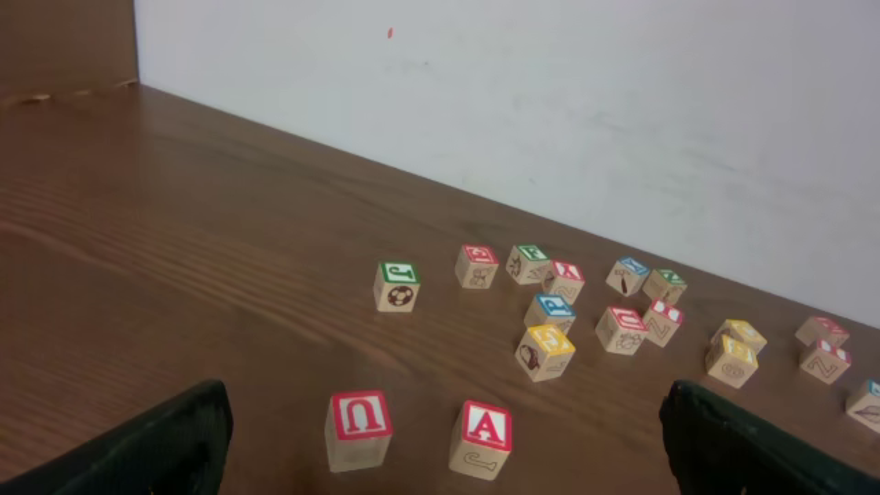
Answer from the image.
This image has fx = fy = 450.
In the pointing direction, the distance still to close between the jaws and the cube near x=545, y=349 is 19.7 centimetres.
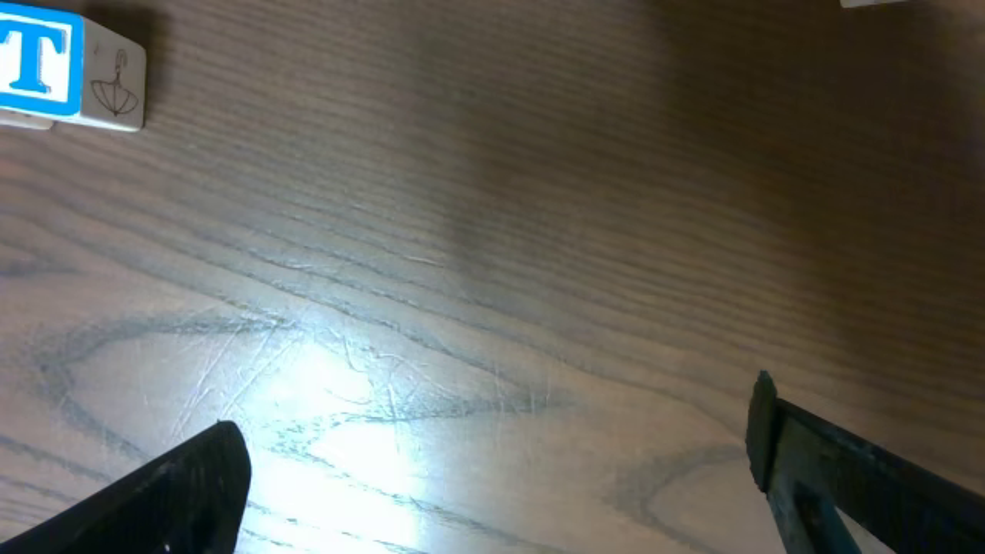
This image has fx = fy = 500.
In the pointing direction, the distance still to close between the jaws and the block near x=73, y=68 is 8.7 centimetres.
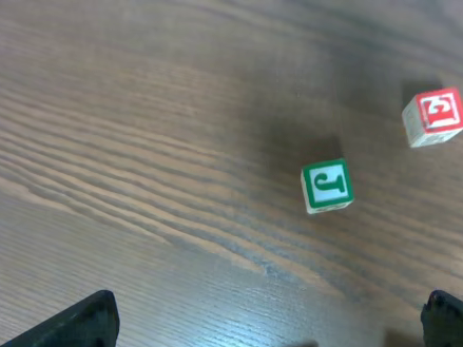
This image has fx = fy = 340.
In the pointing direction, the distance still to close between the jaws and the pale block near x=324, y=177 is 14.2 centimetres.
